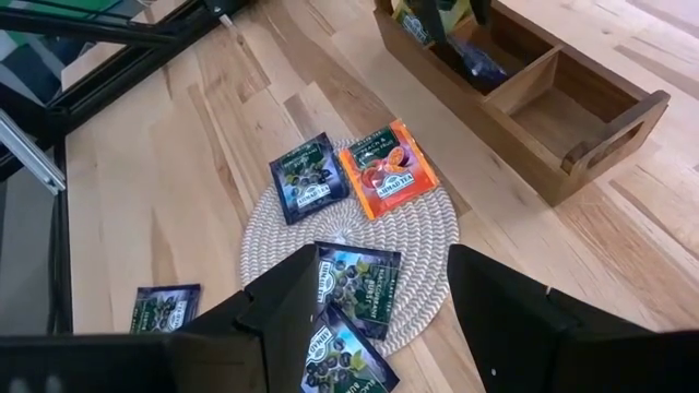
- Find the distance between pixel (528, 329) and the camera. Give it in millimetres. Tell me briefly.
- Looking through the camera, pixel (528, 329) is about 66 mm away.
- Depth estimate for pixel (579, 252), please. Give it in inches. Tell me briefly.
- The z-distance from the camera to pixel (579, 252) is 9.6 in.
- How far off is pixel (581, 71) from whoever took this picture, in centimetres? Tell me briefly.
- The camera is separated from pixel (581, 71) by 25.4 cm.
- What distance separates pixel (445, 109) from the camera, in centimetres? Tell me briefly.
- The distance from the camera to pixel (445, 109) is 33.0 cm.
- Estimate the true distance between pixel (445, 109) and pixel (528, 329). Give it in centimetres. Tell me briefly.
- Taking depth into account, pixel (445, 109) and pixel (528, 329) are 28.9 cm apart.
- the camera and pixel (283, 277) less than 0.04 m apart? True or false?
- false
